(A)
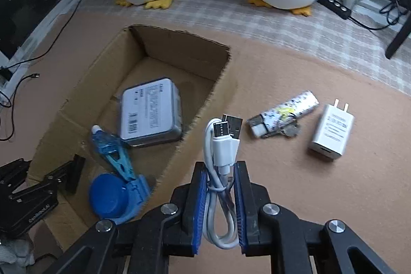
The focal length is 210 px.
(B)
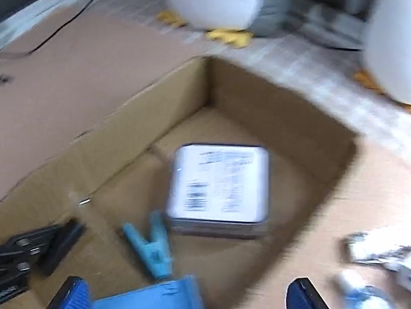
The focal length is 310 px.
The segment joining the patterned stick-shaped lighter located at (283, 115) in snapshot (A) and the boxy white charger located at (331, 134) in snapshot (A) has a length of two inches.
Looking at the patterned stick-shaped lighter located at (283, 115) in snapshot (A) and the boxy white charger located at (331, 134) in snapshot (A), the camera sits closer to the boxy white charger.
